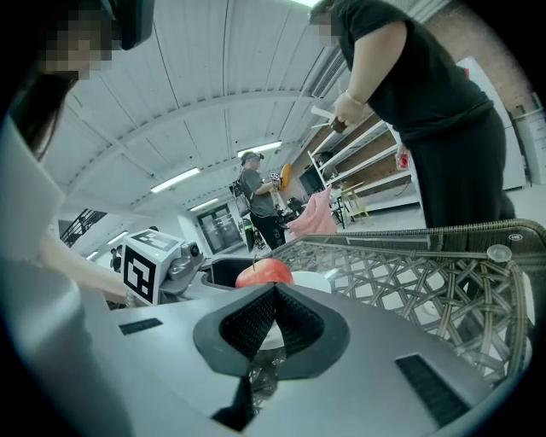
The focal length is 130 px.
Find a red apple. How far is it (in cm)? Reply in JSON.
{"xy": [266, 270], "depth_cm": 15.0}
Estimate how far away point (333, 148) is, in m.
3.14
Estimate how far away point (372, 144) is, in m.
2.15
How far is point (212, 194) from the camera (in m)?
5.04
